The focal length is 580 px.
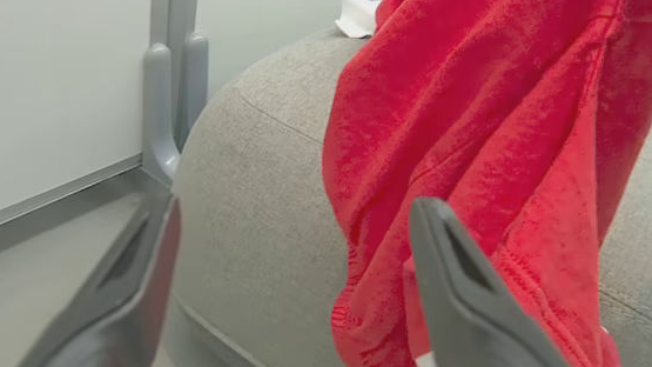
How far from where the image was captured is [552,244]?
0.675 ft

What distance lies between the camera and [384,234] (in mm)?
283

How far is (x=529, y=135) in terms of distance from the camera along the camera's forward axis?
225 millimetres

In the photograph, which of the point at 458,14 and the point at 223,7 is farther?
the point at 223,7

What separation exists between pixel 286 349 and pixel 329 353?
1.82 inches

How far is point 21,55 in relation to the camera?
22.17 inches

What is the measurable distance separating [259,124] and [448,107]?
8.69 inches

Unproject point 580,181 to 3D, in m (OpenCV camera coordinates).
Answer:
(0.091, -0.001, 0.212)

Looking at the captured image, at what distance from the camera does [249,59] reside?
2.897ft

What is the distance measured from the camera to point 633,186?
398 mm

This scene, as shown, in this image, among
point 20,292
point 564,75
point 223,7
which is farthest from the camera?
point 223,7

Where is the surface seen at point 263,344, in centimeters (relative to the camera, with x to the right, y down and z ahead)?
(-5.2, 13.5, 47.8)

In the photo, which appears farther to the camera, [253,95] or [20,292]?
[20,292]

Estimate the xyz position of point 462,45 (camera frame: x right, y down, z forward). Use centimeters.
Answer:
(5.5, -5.6, 23.5)

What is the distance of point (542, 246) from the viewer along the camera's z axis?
20.7cm

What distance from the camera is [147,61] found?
27.62 inches

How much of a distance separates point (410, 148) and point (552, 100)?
0.215ft

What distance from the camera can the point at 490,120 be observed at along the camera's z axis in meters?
0.237

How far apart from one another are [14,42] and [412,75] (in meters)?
0.466

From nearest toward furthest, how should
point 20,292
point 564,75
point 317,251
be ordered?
point 564,75 < point 317,251 < point 20,292

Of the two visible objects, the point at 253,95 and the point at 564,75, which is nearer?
the point at 564,75

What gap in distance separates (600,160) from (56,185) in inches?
24.79

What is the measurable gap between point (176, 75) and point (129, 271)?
0.718m
